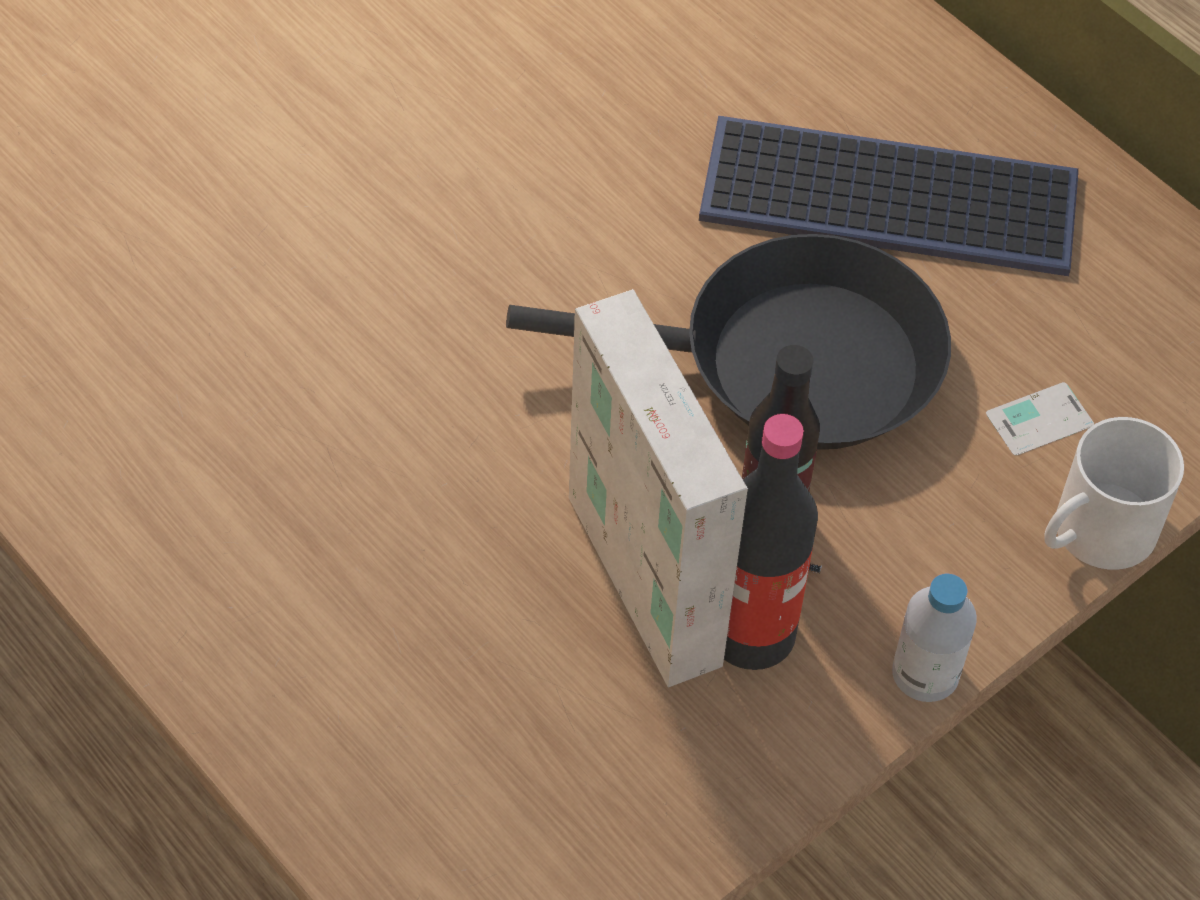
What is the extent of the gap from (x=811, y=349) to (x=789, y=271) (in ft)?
0.281

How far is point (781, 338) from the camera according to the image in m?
2.306

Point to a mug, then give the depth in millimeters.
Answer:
(1124, 475), 2207 millimeters

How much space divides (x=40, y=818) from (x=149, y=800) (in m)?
0.129

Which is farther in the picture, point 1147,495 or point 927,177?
point 927,177

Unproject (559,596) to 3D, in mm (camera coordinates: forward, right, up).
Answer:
(2144, -35, -127)

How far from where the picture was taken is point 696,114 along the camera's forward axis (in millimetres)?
2469

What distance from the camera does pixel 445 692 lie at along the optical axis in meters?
2.086

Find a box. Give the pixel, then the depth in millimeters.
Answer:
[653,487], 1934 millimeters

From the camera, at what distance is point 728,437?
224.5 centimetres

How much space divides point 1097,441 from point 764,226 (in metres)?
0.408

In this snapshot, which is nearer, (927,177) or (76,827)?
(927,177)

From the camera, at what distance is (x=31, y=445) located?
2.218m

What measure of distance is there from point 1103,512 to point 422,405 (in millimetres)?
617

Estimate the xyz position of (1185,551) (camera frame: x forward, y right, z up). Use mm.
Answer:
(2801, 664, -115)

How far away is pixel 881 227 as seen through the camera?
7.775 feet

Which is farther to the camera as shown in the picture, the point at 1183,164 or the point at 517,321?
the point at 1183,164

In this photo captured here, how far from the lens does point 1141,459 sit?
2.179 metres

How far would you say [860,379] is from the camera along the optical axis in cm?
228.2
